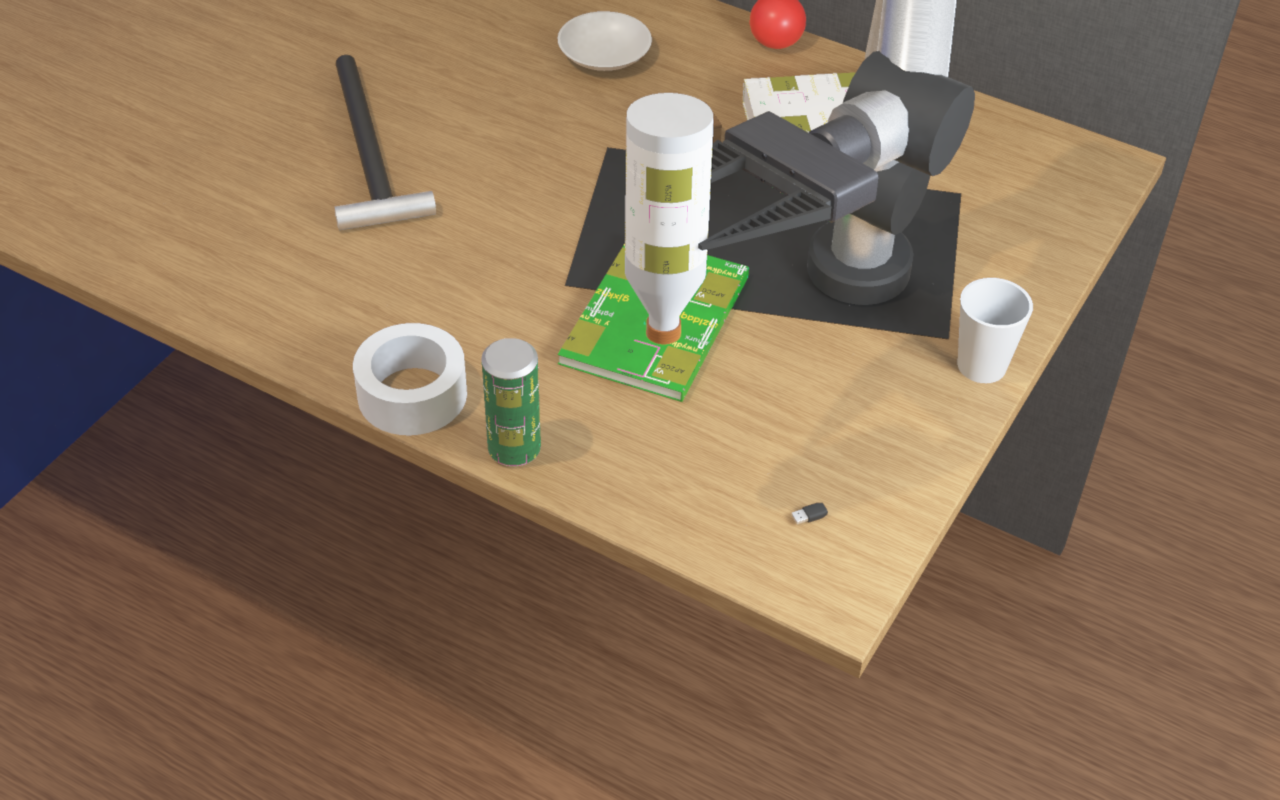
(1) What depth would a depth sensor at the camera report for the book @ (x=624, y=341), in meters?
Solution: 1.81 m
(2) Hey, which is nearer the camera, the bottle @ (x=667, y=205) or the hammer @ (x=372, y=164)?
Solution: the bottle
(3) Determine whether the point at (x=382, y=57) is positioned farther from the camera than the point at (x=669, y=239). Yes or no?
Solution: yes
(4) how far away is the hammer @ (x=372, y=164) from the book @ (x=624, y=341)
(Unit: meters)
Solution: 0.40 m
